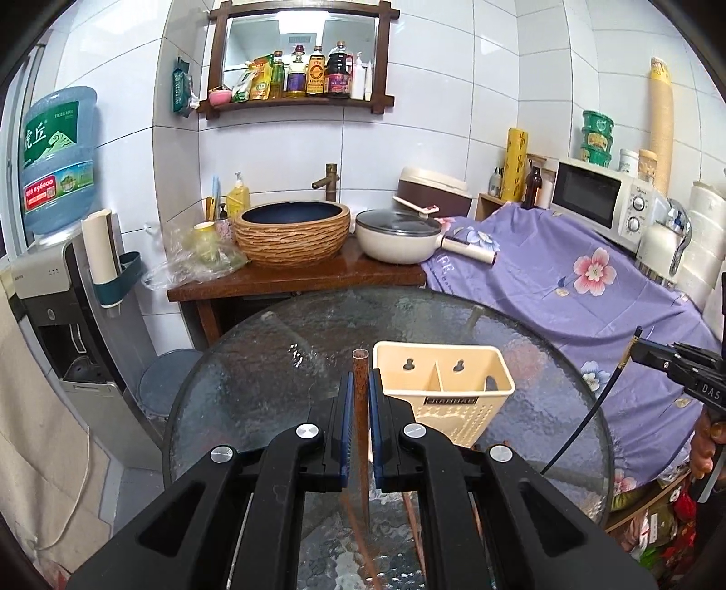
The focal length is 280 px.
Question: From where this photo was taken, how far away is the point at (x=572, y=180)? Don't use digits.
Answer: Seventy-six centimetres.

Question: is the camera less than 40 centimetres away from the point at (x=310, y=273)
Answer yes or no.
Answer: No.

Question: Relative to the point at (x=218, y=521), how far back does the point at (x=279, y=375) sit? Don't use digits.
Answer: Forty-one centimetres.

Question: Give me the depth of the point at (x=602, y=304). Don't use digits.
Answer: Sixty centimetres.

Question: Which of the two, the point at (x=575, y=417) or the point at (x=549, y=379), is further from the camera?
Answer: The point at (x=549, y=379).

